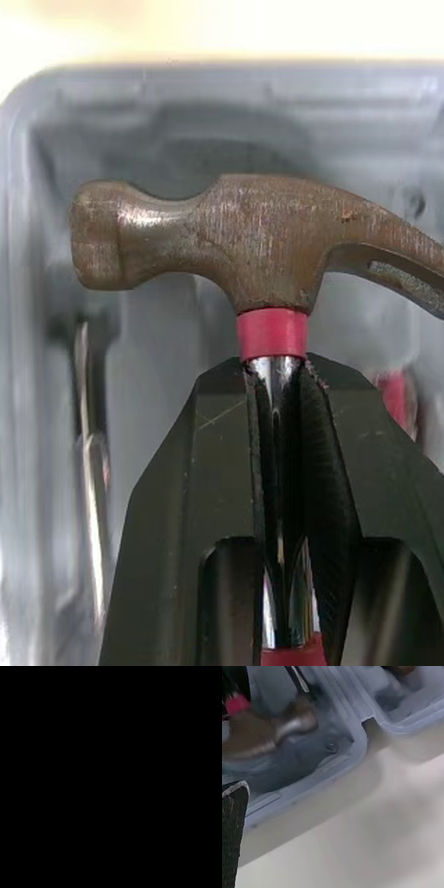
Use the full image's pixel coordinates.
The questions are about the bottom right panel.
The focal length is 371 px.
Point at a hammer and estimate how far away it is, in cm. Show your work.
Position in the image: (250, 730)
Endpoints: (239, 712), (260, 757)
Size in the image = sqrt((260 - 239)^2 + (757 - 712)^2) = 50 px
Real size: about 2.5 cm
Depth = focal length * real size / size in the image = 371 * 2.5 / 50 = 18.6 cm
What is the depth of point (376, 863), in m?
0.19
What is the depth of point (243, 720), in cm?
18.9
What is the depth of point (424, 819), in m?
0.19
